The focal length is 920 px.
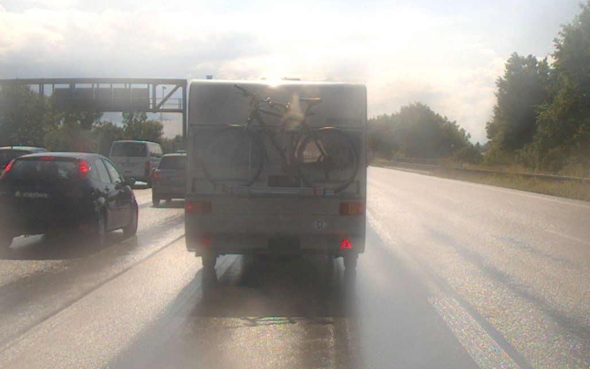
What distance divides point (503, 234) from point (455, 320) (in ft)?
32.3

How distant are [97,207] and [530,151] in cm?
4846

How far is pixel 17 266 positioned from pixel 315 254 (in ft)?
13.6

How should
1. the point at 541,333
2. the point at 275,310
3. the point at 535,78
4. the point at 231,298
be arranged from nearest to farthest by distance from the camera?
the point at 541,333
the point at 275,310
the point at 231,298
the point at 535,78

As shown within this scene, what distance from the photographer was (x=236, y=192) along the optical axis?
10.4 meters

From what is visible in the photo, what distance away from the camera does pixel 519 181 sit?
4723 centimetres

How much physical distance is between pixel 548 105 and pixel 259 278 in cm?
4759

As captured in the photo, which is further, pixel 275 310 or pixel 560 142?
pixel 560 142

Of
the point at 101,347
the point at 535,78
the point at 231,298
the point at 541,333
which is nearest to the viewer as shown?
the point at 101,347

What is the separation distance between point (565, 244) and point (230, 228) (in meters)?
7.63

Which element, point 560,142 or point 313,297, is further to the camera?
point 560,142

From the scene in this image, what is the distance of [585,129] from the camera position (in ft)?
172

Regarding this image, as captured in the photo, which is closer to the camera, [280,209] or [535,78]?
[280,209]

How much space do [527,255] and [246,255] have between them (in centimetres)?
516

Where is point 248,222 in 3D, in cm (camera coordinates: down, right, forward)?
(42, -53, 1069)

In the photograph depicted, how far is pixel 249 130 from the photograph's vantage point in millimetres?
10521

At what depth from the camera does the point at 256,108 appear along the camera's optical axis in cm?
1048

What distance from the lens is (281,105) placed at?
10553mm

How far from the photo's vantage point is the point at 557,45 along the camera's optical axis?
1799 inches

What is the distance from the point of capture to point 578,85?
138 feet

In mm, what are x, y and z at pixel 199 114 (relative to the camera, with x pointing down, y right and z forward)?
(-781, -1114, 10795)

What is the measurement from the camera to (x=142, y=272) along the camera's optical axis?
11.9 m

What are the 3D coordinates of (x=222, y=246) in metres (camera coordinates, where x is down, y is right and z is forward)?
(0.68, -0.83, 10.77)
